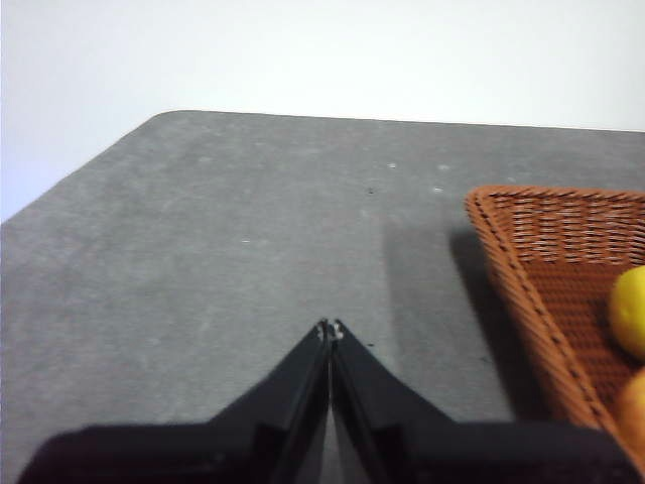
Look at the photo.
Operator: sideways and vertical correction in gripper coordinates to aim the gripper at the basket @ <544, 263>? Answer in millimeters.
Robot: right by 176 mm, down by 77 mm
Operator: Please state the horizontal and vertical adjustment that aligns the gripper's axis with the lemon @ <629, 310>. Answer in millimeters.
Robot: right by 178 mm, down by 62 mm
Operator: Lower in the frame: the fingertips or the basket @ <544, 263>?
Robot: the fingertips
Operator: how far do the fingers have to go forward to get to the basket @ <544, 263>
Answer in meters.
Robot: 0.23 m
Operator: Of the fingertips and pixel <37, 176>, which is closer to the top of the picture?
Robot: pixel <37, 176>
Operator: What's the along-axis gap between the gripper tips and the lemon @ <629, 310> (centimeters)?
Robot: 13 cm
